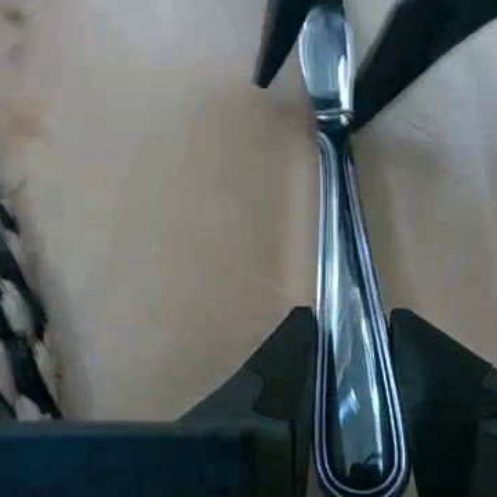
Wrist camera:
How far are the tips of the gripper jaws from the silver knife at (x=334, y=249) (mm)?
~20 mm
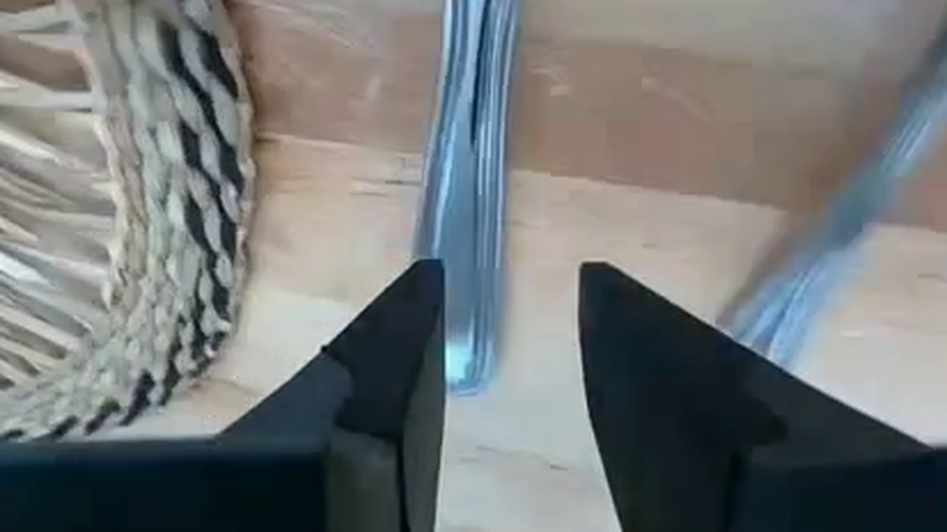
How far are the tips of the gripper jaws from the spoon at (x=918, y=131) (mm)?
~59 mm
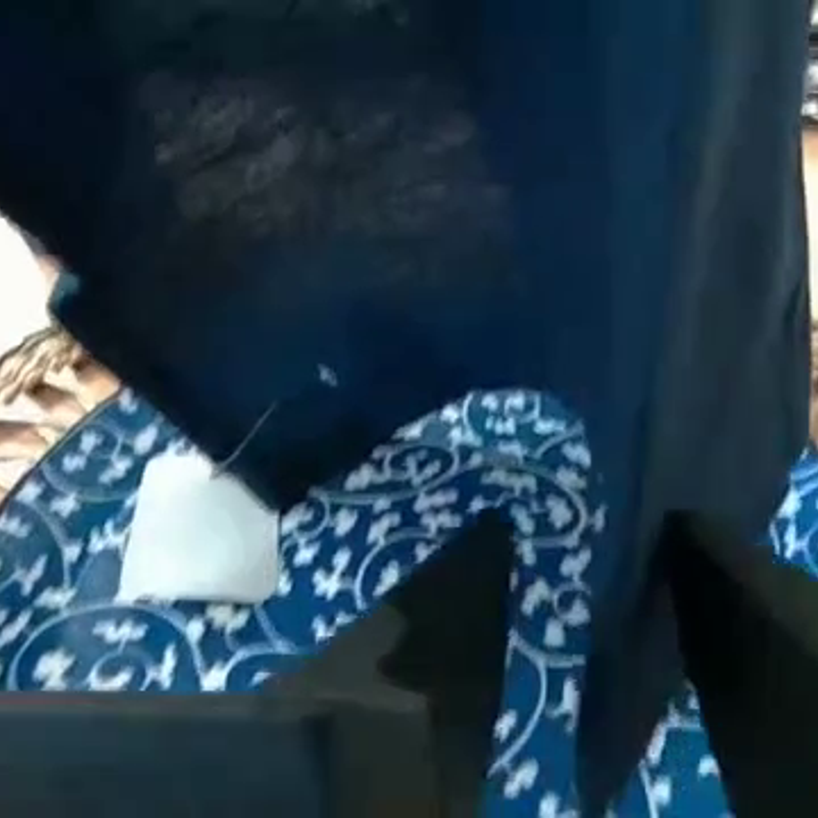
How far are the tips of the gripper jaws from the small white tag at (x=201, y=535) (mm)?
~125 mm
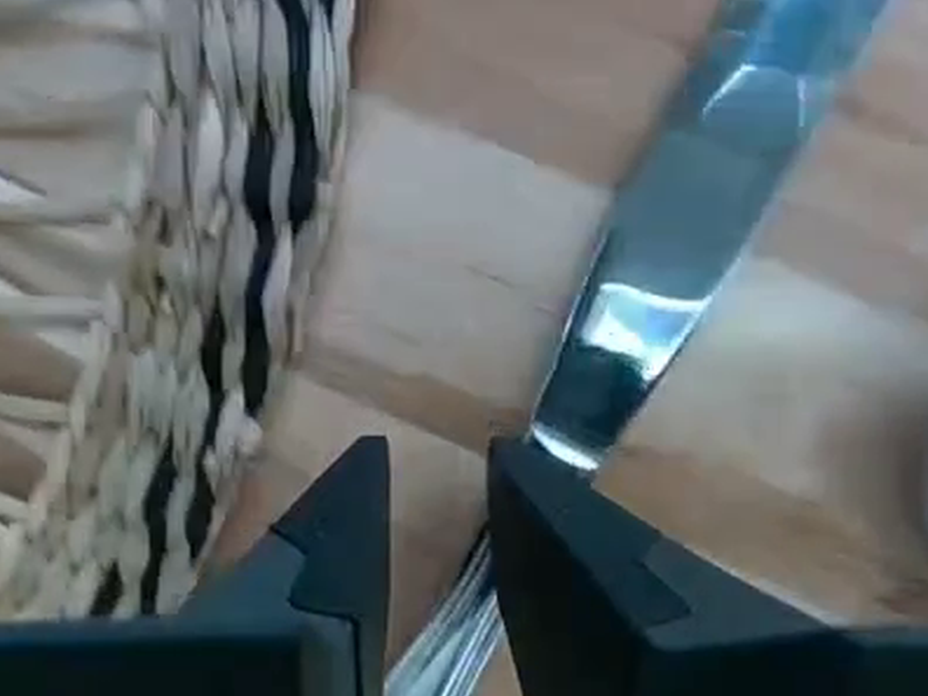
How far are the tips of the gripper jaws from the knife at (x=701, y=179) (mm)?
~54 mm
